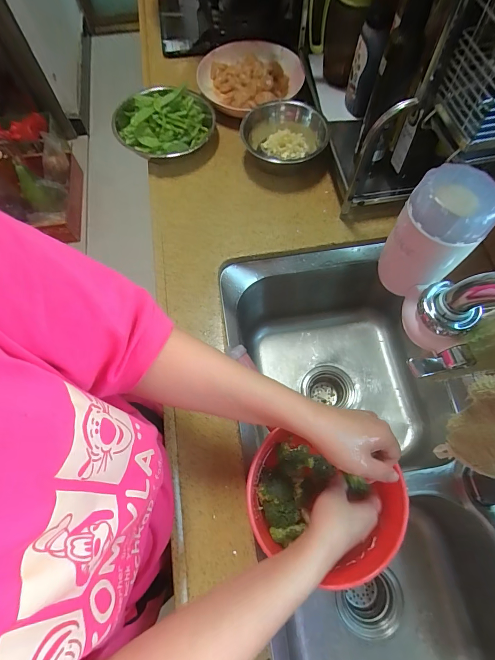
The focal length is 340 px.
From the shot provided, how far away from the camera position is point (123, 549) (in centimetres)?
26.2

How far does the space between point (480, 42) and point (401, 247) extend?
27.7 centimetres

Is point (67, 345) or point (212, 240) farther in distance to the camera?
point (212, 240)

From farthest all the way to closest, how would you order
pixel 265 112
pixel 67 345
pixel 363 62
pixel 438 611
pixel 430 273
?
1. pixel 265 112
2. pixel 363 62
3. pixel 438 611
4. pixel 430 273
5. pixel 67 345

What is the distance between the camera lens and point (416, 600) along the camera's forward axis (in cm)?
49.6

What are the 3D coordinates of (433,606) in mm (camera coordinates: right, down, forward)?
(299, 447, 485)

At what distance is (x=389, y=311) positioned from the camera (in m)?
0.680

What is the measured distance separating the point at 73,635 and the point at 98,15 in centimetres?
280.7

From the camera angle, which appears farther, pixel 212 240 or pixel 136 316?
pixel 212 240

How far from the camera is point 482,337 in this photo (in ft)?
0.903

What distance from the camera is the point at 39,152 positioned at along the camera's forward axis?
5.180ft

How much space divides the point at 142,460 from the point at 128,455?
0.071 feet

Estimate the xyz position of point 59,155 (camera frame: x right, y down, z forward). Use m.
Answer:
(-0.799, -0.730, 1.551)

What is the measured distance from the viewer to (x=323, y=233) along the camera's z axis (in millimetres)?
584

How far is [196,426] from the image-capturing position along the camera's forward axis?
17.62 inches

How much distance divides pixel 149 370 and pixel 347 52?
0.693m

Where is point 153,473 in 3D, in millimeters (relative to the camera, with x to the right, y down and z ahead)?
(-82, 129, 287)

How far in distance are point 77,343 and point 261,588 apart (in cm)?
24.4

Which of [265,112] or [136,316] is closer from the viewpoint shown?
[136,316]

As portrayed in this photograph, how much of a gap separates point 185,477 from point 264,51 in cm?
82.1

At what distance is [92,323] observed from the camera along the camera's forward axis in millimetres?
241

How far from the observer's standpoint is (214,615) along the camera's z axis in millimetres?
244

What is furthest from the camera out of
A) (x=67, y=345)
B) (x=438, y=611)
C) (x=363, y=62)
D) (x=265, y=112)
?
(x=265, y=112)
